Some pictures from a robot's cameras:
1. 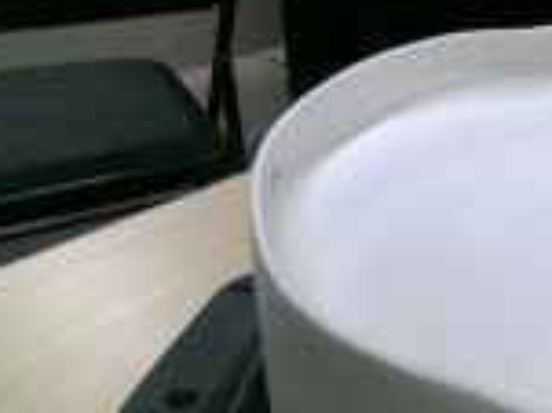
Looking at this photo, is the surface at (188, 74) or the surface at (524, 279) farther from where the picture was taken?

The surface at (188, 74)

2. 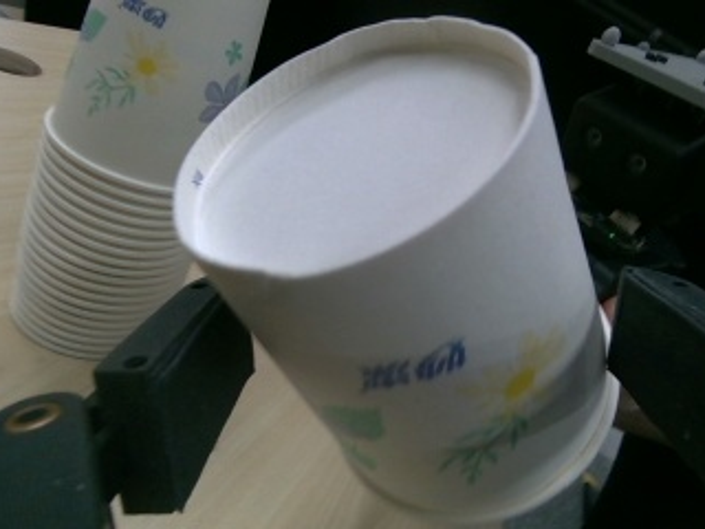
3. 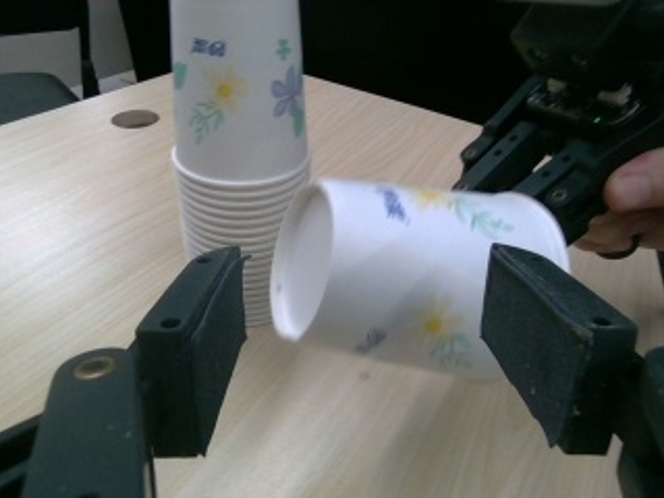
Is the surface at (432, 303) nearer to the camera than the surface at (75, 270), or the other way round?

The surface at (432, 303)

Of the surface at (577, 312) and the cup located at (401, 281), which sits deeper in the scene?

The cup located at (401, 281)

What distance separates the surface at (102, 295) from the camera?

28.2 cm

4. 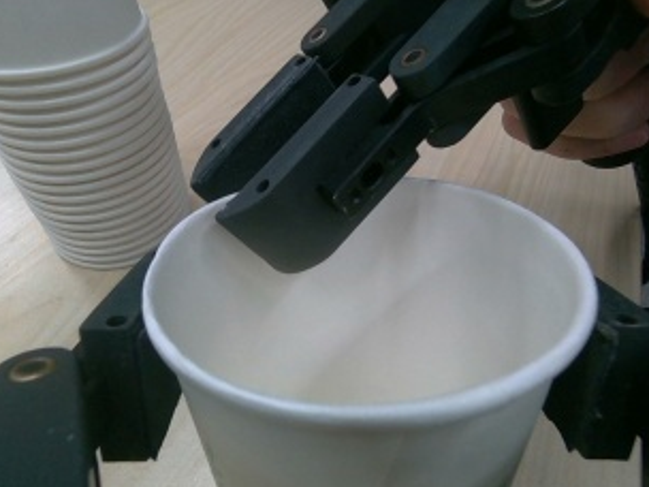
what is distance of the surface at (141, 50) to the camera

17.3 cm

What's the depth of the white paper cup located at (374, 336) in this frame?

10.7 cm

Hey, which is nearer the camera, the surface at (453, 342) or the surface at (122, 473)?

The surface at (453, 342)

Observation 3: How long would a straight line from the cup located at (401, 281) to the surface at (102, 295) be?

21.7 cm

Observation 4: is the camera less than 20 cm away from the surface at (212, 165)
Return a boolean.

True

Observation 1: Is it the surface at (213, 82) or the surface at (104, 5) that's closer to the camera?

The surface at (104, 5)

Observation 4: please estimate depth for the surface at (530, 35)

8.8 cm

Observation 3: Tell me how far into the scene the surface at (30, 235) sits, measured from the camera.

32.0 cm

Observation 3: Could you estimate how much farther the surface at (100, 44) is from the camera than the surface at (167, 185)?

125.2 cm

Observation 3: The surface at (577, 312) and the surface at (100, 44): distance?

196.2 cm

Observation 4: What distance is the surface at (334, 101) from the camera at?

9.3 cm

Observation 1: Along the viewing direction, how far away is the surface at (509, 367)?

5.7 cm

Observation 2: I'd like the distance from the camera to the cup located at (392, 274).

5.8 cm

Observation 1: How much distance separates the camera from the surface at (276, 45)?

200.7 cm

